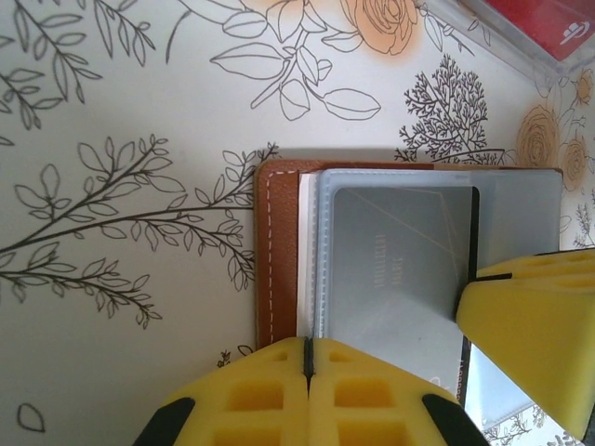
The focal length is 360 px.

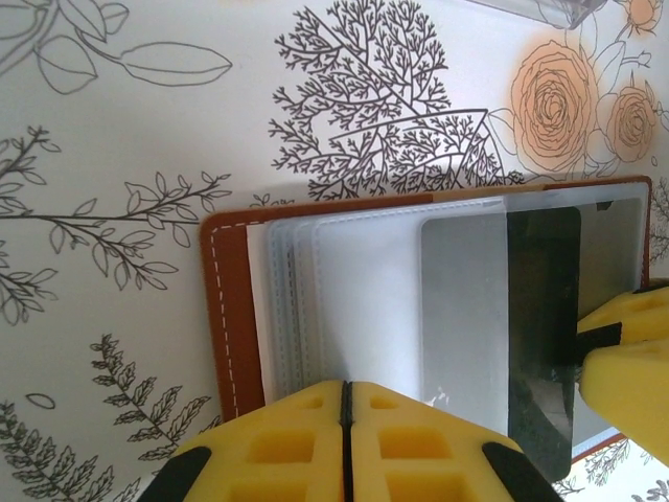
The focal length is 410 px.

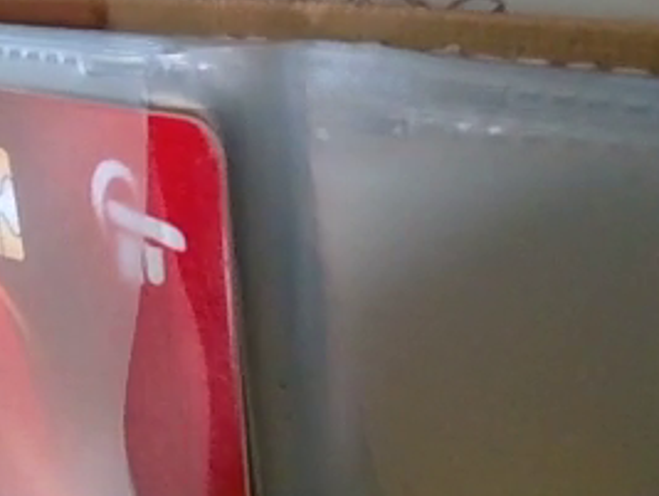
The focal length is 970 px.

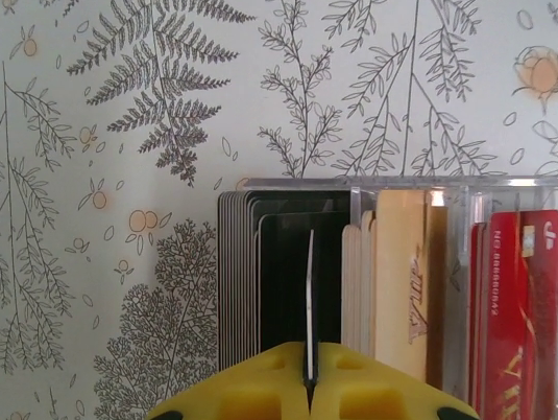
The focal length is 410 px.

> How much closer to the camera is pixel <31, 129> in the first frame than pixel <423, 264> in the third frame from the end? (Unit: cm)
3.9 cm
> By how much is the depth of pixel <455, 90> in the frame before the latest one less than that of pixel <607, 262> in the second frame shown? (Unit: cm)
6.2 cm
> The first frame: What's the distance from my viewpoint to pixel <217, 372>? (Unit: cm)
7.2 cm
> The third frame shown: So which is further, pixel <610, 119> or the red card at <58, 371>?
the red card at <58, 371>
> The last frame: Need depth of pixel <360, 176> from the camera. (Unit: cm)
17.6 cm
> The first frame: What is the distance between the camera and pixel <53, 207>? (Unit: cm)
6.4 cm
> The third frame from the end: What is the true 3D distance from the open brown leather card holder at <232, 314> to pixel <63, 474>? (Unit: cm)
4.5 cm
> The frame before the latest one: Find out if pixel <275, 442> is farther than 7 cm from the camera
yes
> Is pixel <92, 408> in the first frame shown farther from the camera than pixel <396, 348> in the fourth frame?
no
